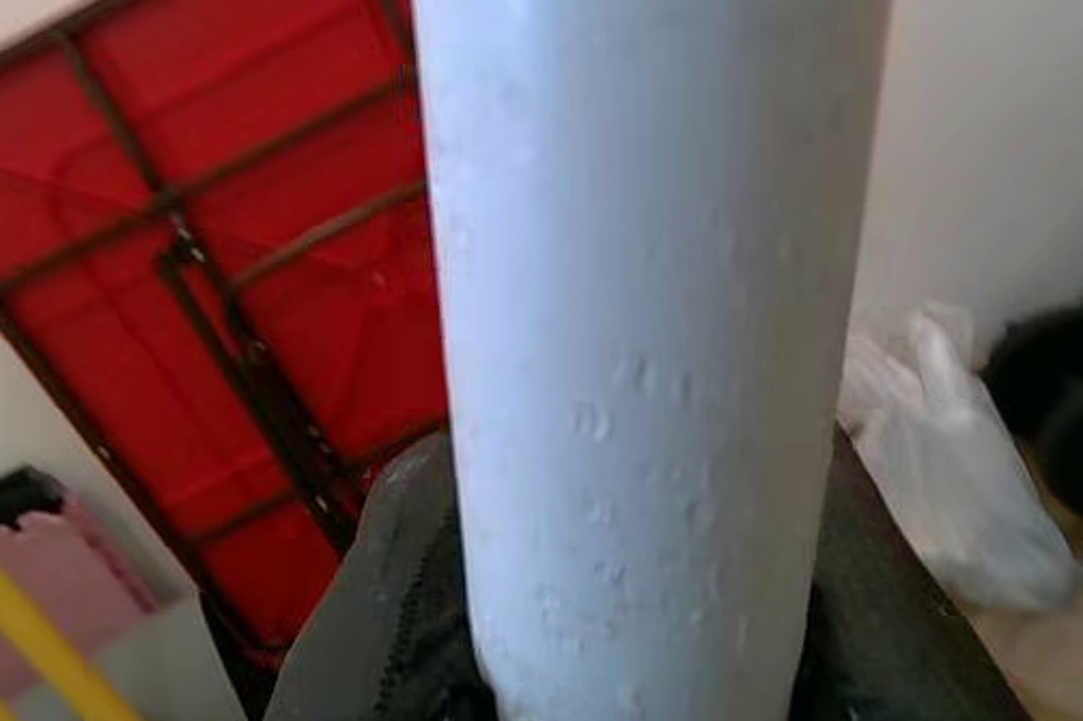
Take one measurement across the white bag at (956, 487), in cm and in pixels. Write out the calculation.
True size ≈ 28.7 cm
Edge pixels: (902, 361), (1008, 608)
Size in the image = √((1008 − 902)² + (608 − 361)²) = 269 px
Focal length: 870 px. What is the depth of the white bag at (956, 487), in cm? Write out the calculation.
Distance from the camera = focal length × true size / size in the image = 870 × 28.7 / 269 = 92.8 cm
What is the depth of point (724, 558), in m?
0.060
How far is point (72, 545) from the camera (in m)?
1.067
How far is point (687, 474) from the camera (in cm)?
6.0
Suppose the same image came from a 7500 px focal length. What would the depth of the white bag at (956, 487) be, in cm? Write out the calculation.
Distance from the camera = focal length × true size / size in the image = 7500 × 28.7 / 269 = 800.2 cm
